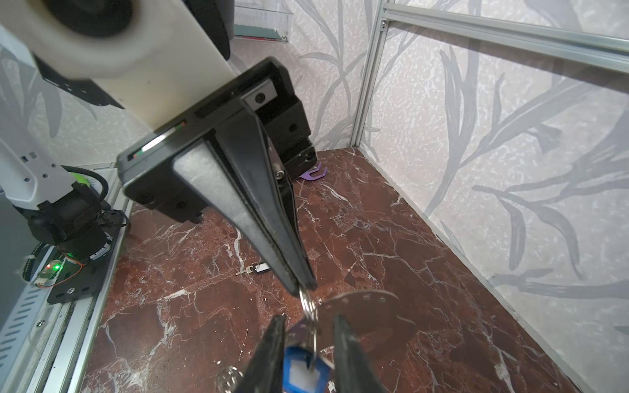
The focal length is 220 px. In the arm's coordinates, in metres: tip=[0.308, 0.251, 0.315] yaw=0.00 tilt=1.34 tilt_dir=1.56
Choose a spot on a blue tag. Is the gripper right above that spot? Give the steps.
Blue tag: pixel (303, 371)
Spot straight below the gripper: (302, 330)
Offset right in the picture: about 0.001 m
Offset up in the picture: about -0.013 m
Picture right, in the arm's axes = (cos(yaw), sin(yaw)) = (cos(0.00), sin(0.00)) = (1.000, 0.000)
Picture up, in the arm's axes = (-sin(yaw), cos(yaw)) = (0.000, 1.000)
Move = offset right * picture right + offset up * picture up = 0.001 * (1.000, 0.000) + (-0.013) * (0.000, 1.000) = (0.001, -0.013) m
New position = tip + move = (0.308, 0.251) + (0.001, -0.013) = (0.309, 0.238) m
Length of the move = sqrt(0.001^2 + (-0.013)^2) = 0.013 m
Lined up (within 0.02 m)? 0.013 < 0.02, so yes
